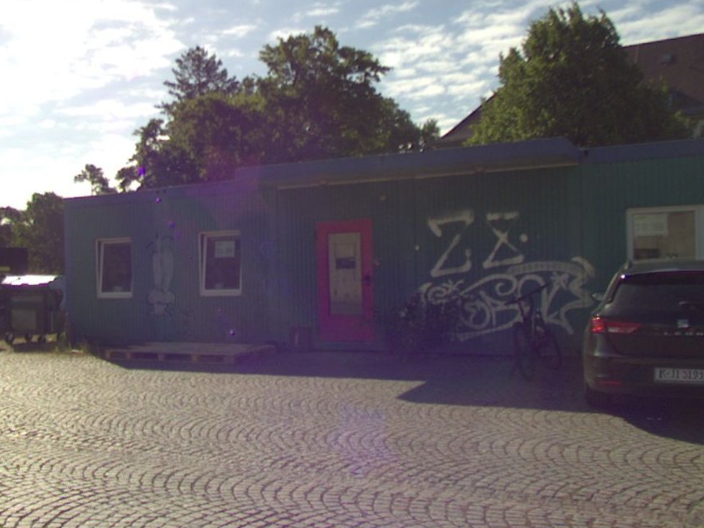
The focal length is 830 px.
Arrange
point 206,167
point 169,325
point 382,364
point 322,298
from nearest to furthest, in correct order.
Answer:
point 382,364
point 322,298
point 169,325
point 206,167

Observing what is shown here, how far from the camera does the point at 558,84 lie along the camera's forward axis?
36.9m

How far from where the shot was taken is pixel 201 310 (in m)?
15.1

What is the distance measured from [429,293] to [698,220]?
146 inches

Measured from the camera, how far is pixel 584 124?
3600 centimetres

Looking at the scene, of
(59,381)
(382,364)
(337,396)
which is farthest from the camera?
(382,364)

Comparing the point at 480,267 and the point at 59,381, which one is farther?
the point at 480,267

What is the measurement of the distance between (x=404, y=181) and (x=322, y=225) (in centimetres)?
153

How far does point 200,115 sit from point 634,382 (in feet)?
106

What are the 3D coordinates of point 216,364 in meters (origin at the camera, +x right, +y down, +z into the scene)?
(-2.08, 1.51, 12.62)

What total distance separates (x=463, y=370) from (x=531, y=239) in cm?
272

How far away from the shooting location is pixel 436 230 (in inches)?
532

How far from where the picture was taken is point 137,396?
381 inches

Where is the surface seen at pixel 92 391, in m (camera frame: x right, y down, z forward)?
(-3.27, 1.58, 10.09)

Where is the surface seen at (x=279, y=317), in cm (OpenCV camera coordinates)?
(-130, 91, 1452)

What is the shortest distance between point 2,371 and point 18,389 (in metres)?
2.07

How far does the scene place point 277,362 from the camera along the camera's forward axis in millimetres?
12668

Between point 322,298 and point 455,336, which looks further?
point 322,298

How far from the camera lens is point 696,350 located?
7672 mm

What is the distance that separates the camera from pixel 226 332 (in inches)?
587

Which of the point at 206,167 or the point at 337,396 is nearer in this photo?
the point at 337,396

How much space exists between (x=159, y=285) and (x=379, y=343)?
174 inches

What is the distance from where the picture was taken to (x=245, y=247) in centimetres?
1822
